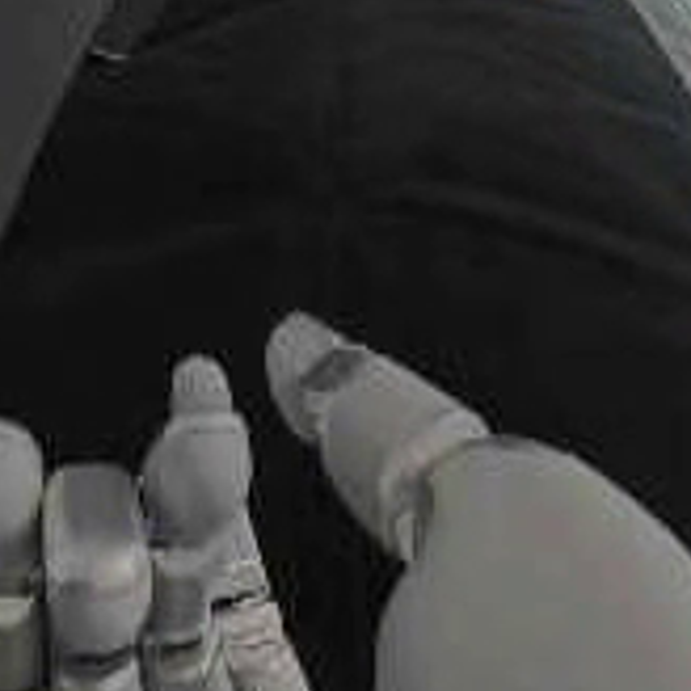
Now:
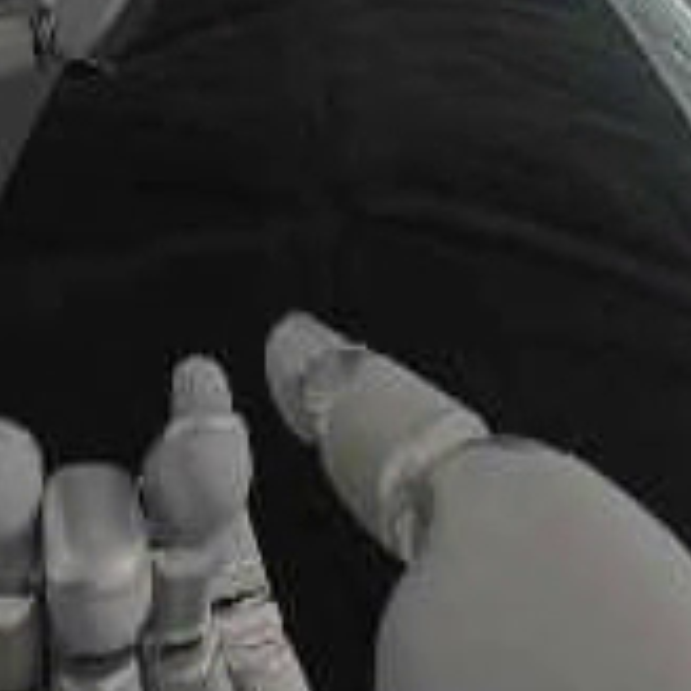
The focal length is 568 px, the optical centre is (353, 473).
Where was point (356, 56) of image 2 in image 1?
[366, 46]
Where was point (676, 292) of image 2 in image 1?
[686, 279]
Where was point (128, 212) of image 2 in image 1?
[143, 203]
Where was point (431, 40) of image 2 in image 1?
[442, 28]
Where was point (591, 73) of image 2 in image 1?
[601, 60]
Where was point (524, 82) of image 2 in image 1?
[534, 69]
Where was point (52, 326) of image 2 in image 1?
[70, 316]
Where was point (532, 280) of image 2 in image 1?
[544, 267]
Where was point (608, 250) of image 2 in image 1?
[619, 237]
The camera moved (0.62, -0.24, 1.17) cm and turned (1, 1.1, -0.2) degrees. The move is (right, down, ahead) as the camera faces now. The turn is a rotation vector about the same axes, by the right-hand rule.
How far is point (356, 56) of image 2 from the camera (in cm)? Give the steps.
In image 1: (366, 46)
Lens distortion: too large to triangulate
Estimated depth: about 119.0 cm
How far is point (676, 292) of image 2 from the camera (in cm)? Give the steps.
In image 1: (686, 279)
Lens distortion: too large to triangulate
Estimated depth: about 112.8 cm
